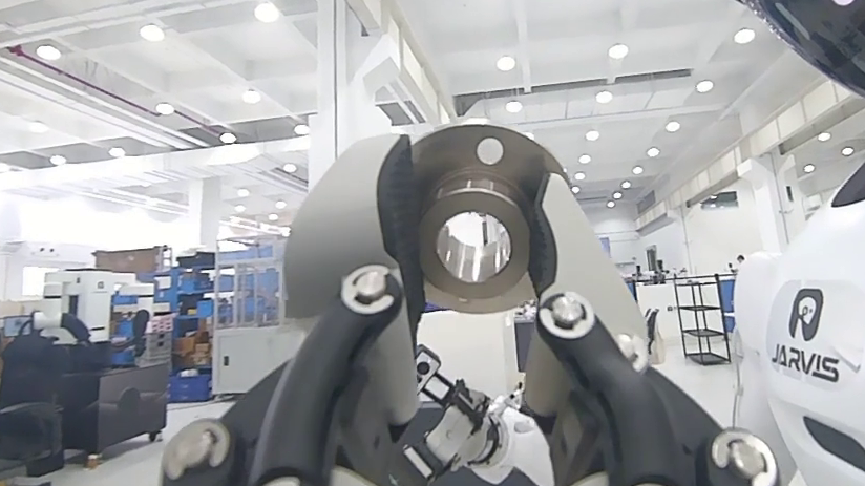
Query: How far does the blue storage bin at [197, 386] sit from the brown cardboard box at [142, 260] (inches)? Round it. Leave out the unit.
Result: 65
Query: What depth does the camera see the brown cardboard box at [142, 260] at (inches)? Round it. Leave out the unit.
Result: 232
